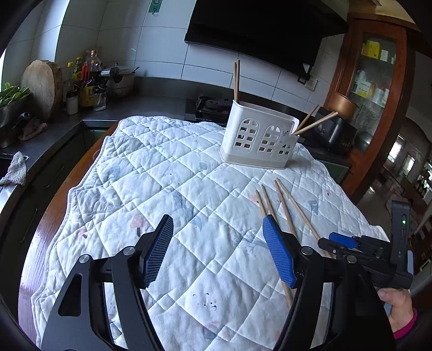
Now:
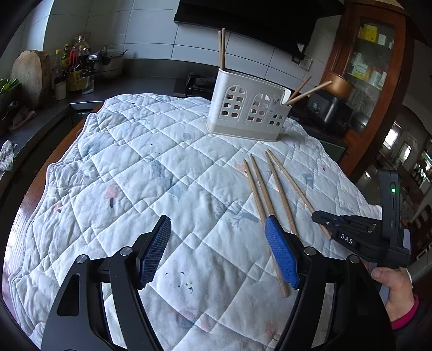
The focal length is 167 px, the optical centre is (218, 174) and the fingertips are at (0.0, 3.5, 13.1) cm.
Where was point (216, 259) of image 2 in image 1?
[235, 281]
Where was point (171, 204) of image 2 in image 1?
[194, 234]
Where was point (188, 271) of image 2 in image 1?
[212, 292]
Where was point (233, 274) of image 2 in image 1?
[249, 293]
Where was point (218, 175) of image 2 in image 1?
[233, 206]
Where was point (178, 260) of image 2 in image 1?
[203, 283]
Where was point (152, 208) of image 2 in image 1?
[177, 238]
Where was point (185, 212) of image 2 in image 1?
[207, 241]
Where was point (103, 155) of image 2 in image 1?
[124, 183]
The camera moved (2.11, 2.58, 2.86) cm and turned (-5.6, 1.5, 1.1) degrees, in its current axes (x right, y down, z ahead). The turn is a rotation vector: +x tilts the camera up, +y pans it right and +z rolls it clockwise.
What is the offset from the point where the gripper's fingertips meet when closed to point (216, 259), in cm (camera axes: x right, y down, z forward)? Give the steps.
Match in image 1: (235, 281)
Lens distortion: too large to triangulate
Depth by eye ≈ 16.3 cm
Right of the camera ≈ -0.1 cm
Down from the camera ≈ 9.0 cm
From the fingertips = (right, down, depth) − fingertips = (-0.1, 9.0, 16.3) − (0.0, 3.5, 13.1) = (-0.1, 5.5, 3.2) cm
Would closing now pinch that exact spot? no
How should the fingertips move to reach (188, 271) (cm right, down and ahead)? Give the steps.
Match in image 1: (212, 292)
Lens distortion: too large to triangulate
Depth by eye ≈ 14.5 cm
Right of the camera ≈ -2.9 cm
Down from the camera ≈ 9.6 cm
From the fingertips = (right, down, depth) − fingertips = (-2.9, 9.6, 14.5) − (0.0, 3.5, 13.1) = (-2.9, 6.1, 1.4) cm
Would closing now pinch that exact spot? no
